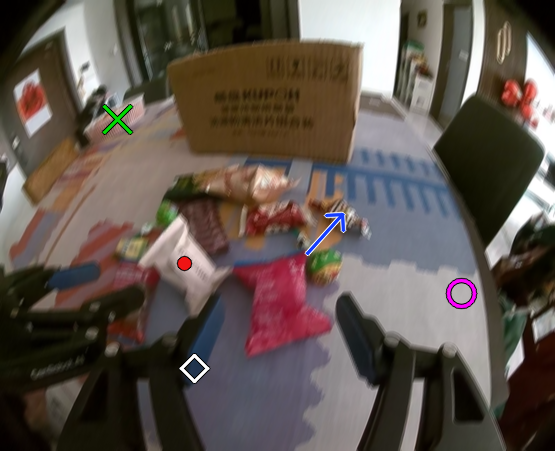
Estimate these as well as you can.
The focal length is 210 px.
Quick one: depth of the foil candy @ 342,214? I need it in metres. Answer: 0.181
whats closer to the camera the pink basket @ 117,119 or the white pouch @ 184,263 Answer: white pouch
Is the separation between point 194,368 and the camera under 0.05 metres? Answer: No.
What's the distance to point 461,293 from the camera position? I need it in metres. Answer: 0.140
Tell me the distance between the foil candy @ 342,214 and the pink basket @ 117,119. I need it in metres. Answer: 0.729
